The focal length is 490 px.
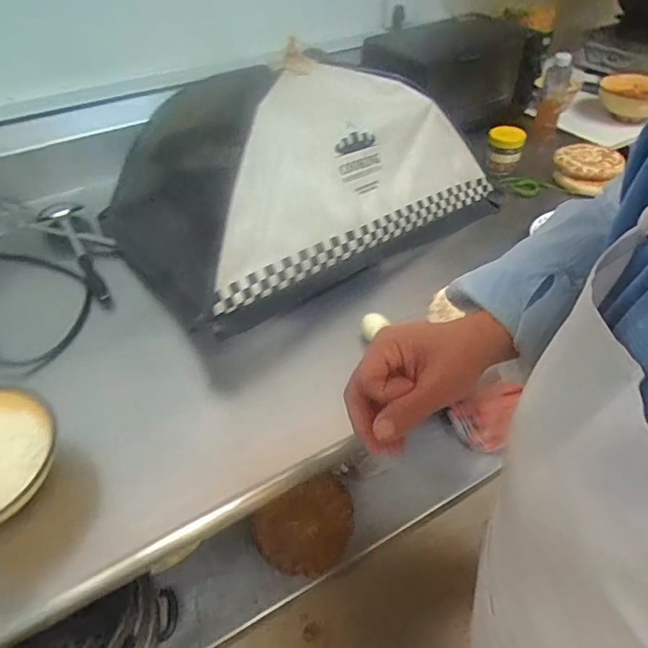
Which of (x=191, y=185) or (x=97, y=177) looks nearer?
(x=191, y=185)

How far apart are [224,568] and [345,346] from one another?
0.613m

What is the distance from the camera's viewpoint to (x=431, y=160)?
2.862ft

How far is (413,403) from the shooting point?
0.331 meters

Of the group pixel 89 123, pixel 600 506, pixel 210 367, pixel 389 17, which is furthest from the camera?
pixel 389 17

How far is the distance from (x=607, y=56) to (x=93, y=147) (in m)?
1.380

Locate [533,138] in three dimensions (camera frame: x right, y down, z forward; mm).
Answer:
(506, -447, 1171)

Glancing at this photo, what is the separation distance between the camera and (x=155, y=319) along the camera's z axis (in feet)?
2.651

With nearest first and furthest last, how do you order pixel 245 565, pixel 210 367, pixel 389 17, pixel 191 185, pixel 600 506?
pixel 600 506 < pixel 210 367 < pixel 191 185 < pixel 245 565 < pixel 389 17

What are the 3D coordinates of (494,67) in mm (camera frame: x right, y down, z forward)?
(383, -576, 1090)

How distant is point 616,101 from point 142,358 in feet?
4.098

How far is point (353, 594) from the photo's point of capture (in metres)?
1.184

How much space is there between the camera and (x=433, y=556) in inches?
49.20

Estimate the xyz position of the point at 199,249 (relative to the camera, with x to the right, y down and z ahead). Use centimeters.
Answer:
(-20.5, -12.3, 79.9)

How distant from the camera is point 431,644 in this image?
112.9 cm

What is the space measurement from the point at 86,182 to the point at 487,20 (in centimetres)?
91.4

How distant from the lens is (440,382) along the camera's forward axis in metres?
0.334

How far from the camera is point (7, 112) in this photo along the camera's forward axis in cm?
78.6

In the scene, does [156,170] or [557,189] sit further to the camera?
[557,189]

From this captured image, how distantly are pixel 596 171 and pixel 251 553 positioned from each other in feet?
3.575

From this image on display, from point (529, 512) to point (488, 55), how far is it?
3.486ft

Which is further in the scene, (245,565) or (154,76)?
(245,565)

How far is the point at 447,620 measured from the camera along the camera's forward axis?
115.9 centimetres
